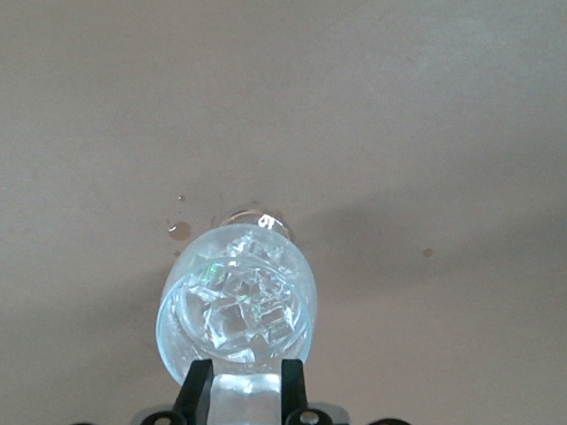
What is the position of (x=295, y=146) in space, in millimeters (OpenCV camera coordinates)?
(10, -54, 368)

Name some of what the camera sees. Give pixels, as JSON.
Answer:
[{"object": "glass", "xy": [234, 310]}]

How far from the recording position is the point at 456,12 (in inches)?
14.19

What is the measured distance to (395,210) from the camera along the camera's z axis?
0.374 meters

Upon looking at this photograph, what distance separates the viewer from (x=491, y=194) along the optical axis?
0.374 metres

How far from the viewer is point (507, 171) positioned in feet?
1.221

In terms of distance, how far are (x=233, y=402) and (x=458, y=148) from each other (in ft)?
0.989

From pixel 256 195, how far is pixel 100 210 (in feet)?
0.431

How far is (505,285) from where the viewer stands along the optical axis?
1.250 feet

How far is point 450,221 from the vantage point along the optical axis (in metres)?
0.375

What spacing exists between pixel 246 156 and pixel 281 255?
15.6 cm

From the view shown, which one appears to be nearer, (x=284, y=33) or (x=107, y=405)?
(x=284, y=33)

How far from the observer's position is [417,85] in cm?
36.5

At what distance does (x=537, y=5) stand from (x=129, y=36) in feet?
1.077

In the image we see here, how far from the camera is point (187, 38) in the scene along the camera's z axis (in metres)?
0.359

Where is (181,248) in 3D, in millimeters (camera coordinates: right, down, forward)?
(-86, 30, 374)
